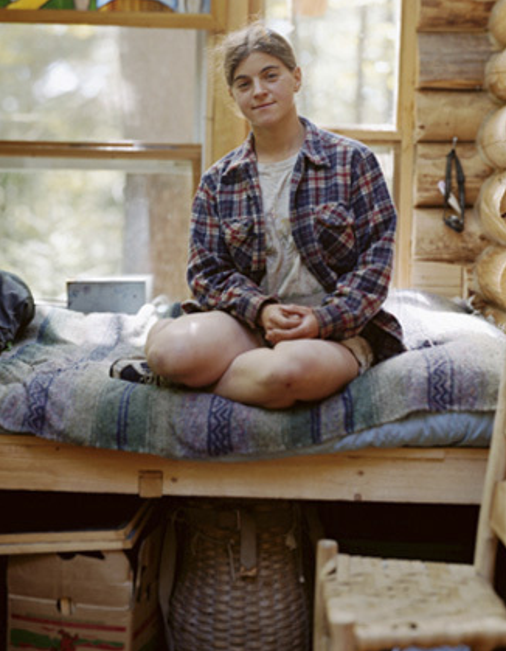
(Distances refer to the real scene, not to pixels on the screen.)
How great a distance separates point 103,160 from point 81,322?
1066 millimetres

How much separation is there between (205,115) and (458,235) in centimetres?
129

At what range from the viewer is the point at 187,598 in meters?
2.59

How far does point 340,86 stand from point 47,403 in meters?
2.48

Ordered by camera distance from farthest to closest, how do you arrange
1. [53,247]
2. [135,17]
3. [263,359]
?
[53,247], [135,17], [263,359]

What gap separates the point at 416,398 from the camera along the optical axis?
2.46m

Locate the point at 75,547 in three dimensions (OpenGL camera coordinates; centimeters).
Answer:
(-47, -58, -243)

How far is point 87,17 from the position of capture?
4.12 meters

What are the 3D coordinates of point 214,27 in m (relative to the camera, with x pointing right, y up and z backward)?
(-0.17, 1.36, -4.16)

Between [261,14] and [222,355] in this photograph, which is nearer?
[222,355]

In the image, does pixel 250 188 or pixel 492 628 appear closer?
pixel 492 628

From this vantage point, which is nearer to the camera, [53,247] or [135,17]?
[135,17]

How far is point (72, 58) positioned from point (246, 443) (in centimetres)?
256

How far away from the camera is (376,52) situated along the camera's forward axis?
4356 mm

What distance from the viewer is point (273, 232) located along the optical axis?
273cm

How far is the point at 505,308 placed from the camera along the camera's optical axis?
375 cm

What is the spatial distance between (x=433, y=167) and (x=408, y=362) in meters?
1.94

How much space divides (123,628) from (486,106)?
2.87 metres

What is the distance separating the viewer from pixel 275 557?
2586mm

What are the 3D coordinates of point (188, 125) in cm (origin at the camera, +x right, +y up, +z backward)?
(-31, 95, -435)

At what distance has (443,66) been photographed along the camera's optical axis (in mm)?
4220

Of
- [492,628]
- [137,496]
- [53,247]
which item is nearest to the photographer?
[492,628]

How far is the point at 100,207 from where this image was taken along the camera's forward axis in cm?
407
